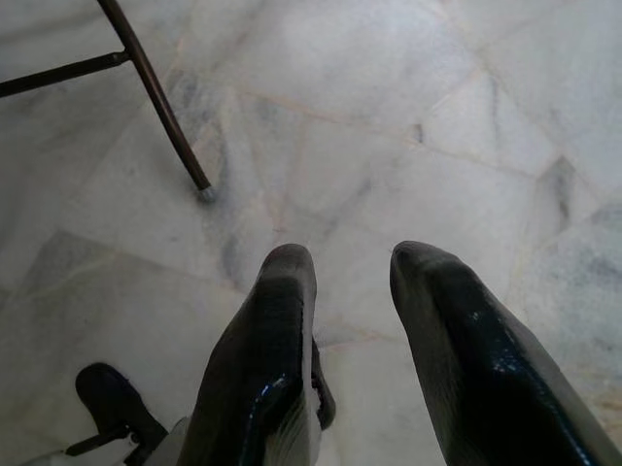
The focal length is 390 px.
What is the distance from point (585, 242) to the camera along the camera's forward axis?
643mm

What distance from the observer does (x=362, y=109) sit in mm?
675

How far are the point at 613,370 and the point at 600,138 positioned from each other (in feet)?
1.25

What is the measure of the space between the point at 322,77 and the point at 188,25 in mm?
260

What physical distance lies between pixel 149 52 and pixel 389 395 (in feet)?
2.37

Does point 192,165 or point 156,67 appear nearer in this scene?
point 192,165

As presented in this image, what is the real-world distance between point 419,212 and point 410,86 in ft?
0.72

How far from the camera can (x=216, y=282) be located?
65.7 centimetres

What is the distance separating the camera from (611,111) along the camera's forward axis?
65.8cm

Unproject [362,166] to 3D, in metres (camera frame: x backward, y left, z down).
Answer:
(-0.665, -0.085, -0.106)

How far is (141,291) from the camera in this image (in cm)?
66.0

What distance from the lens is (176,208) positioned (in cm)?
66.9

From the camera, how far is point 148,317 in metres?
0.66

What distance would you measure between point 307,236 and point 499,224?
12.58 inches

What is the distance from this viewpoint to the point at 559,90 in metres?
0.66

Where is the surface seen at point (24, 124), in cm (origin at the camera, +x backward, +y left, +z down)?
(-73.7, 54.5, -19.8)

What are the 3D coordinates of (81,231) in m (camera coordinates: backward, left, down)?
(-0.677, 0.402, 0.004)

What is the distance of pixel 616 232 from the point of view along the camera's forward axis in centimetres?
64.2

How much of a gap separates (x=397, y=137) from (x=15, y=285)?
70.8cm
